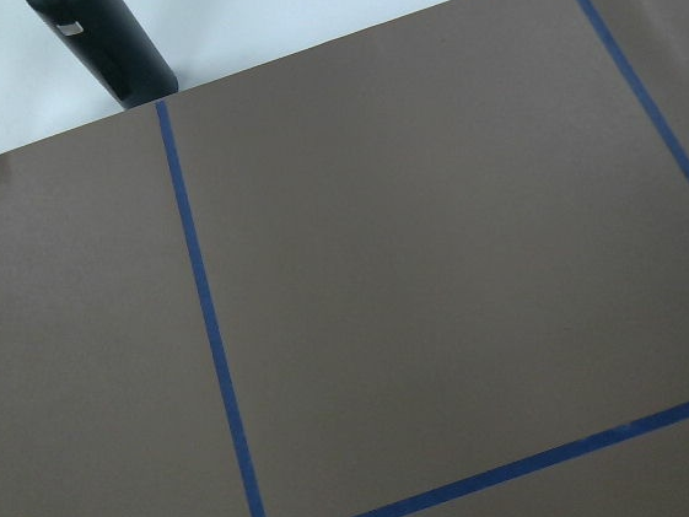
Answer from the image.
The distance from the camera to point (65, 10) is 496mm.
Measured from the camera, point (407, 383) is 424mm away.
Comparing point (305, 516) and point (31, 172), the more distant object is point (31, 172).
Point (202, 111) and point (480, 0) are 277mm apart.
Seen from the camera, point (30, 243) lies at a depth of 504mm.
